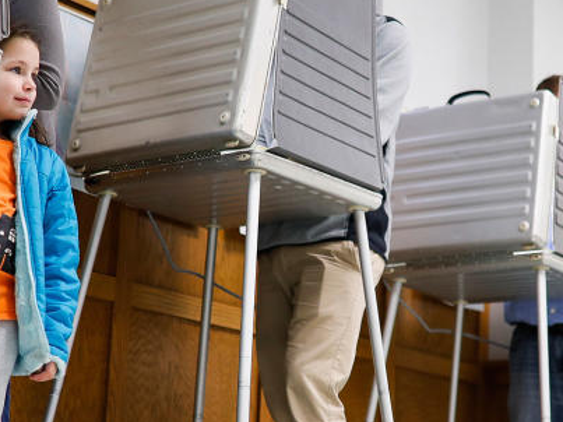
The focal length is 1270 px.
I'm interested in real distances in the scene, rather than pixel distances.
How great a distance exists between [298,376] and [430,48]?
6.55 feet

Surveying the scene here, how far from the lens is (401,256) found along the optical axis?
312 centimetres

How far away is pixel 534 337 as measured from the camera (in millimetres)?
3440

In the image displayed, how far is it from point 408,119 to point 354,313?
2.77 ft

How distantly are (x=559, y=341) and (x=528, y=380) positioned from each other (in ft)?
0.45

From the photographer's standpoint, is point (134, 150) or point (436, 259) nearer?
point (134, 150)

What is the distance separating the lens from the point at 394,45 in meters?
2.68

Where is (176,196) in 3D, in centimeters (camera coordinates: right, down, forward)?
(-21, -3, 254)

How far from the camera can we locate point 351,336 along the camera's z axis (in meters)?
2.55

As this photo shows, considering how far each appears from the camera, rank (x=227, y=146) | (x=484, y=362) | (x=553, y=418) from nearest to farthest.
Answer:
(x=227, y=146) → (x=553, y=418) → (x=484, y=362)

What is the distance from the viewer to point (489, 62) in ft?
14.8

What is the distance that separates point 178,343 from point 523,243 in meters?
0.82

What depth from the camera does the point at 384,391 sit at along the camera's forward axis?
2.43m

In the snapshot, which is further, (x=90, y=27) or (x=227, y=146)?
(x=90, y=27)

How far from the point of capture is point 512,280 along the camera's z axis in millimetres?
3164

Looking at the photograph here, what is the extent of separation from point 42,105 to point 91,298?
0.59m

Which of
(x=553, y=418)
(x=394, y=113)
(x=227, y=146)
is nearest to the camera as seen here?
(x=227, y=146)

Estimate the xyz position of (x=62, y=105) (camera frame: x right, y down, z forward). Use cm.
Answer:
(-45, -22, 265)

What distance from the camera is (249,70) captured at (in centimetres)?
220

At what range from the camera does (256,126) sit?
7.15 feet

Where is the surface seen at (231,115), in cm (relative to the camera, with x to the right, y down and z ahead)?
(-9, -16, 217)

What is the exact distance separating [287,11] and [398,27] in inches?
18.3

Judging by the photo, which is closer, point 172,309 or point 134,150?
point 134,150
